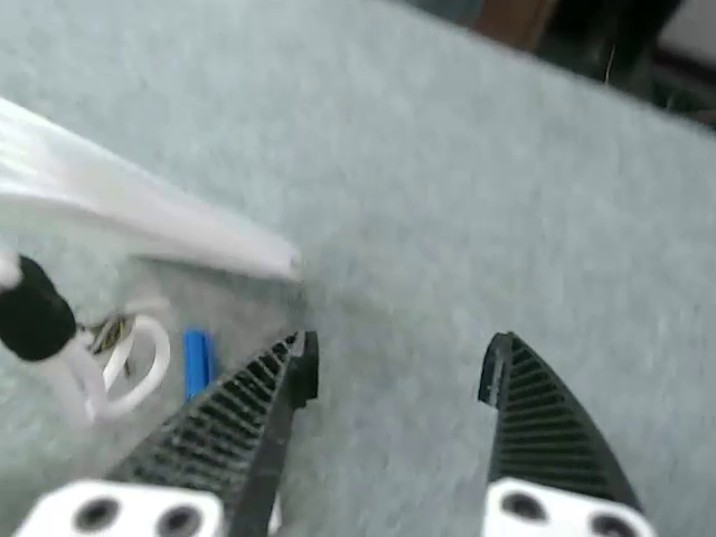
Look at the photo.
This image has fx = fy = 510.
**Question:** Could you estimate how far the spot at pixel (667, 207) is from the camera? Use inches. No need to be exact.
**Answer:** 15 inches.

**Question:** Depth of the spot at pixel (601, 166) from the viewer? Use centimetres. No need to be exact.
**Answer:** 38 centimetres.

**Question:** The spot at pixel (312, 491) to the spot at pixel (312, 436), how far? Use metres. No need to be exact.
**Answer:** 0.03 metres.

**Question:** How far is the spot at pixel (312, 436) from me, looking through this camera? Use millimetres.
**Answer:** 278 millimetres.

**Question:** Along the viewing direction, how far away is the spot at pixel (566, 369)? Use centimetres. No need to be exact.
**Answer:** 30 centimetres.

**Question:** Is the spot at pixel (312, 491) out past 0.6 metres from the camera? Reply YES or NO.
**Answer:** NO.

